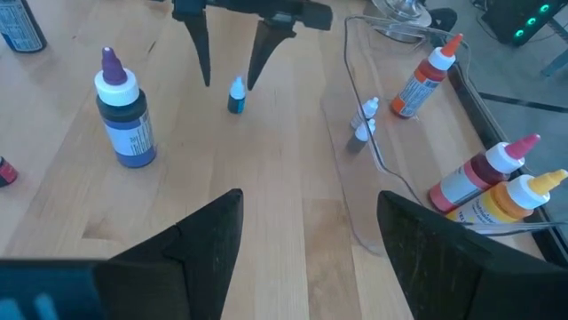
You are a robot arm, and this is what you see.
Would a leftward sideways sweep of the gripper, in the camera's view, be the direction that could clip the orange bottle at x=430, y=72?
no
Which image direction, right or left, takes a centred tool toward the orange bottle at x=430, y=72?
right
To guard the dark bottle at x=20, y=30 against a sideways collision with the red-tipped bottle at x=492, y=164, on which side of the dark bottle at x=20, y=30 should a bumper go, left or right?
right
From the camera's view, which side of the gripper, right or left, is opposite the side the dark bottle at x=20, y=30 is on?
right
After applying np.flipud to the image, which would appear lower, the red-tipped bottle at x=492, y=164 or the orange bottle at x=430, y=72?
the orange bottle
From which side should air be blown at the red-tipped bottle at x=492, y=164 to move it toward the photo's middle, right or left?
right
